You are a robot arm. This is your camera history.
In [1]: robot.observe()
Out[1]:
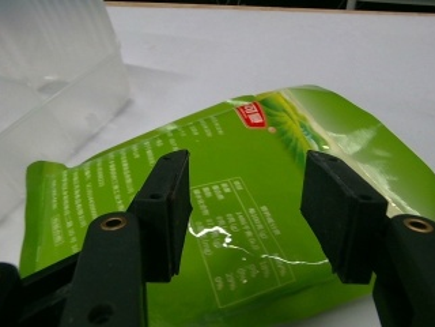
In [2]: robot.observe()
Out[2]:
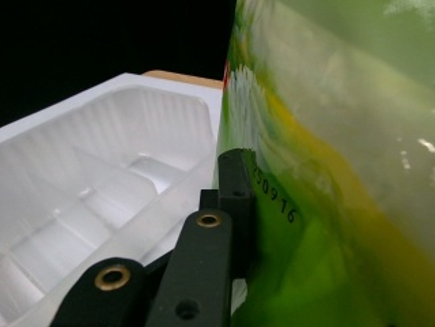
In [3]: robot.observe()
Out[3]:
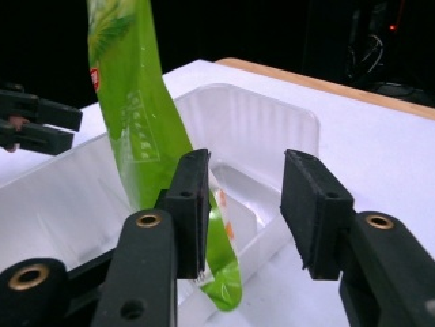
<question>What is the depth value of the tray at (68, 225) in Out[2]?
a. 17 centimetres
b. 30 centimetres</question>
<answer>b</answer>
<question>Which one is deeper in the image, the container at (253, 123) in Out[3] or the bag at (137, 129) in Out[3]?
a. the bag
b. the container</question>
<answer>b</answer>
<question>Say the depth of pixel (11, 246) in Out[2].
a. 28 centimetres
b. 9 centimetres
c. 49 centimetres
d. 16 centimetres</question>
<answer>a</answer>
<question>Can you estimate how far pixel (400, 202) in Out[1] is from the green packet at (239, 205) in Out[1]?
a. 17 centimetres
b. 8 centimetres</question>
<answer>b</answer>
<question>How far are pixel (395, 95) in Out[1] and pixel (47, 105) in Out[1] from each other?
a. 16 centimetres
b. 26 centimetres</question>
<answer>b</answer>
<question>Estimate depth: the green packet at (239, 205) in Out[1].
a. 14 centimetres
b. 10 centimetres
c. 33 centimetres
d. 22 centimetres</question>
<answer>a</answer>
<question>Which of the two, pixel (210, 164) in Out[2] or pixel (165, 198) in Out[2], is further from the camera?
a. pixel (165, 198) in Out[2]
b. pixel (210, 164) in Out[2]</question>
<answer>b</answer>
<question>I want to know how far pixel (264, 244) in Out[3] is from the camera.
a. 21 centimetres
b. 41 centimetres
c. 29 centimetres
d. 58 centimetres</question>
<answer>a</answer>
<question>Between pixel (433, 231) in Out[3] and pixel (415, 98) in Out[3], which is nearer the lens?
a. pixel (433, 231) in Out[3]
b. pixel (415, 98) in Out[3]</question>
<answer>a</answer>
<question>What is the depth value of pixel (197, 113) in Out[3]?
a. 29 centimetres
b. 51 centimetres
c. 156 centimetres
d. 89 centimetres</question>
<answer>a</answer>
